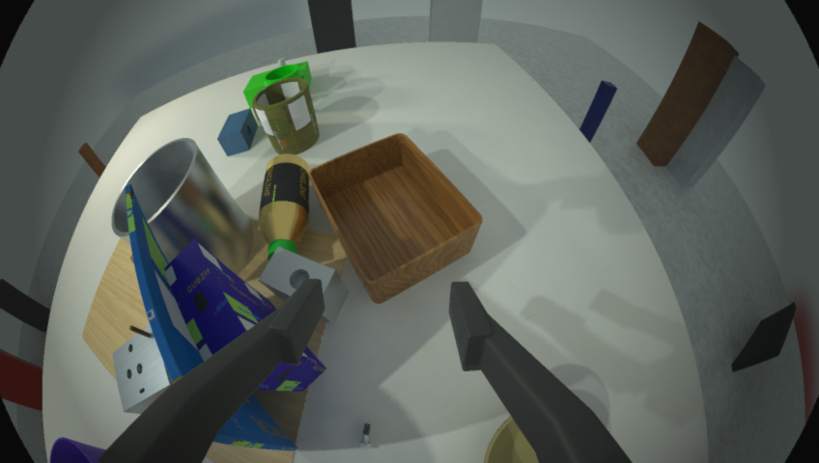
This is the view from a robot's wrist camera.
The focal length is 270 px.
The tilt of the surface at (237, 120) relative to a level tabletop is 0 deg.
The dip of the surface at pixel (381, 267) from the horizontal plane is 0 deg.
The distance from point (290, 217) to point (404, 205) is 13 cm.
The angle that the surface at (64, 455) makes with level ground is 81 deg.
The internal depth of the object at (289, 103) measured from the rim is 8 cm.
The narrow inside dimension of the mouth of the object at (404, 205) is 11 cm.
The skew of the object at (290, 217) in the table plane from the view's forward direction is 12 deg.
